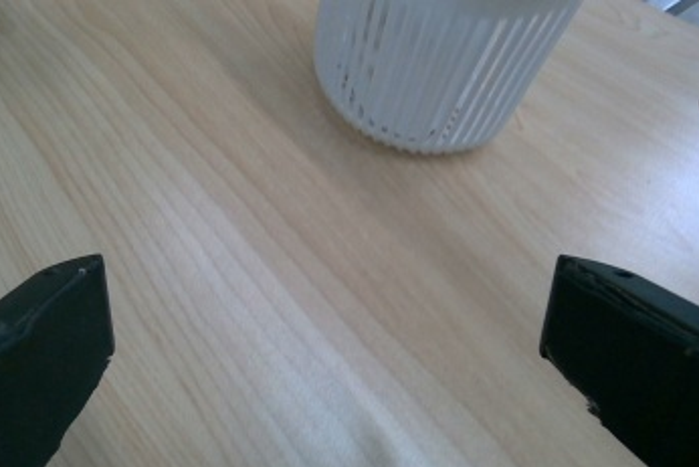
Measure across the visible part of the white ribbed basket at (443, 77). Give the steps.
True span ≈ 10.3 cm
Opposite edges: (318, 76), (534, 76)
Apparent span = 534 − 318 = 216 px
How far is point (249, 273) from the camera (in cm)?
18.7
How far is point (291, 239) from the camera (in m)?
0.198
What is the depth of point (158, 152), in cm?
22.2
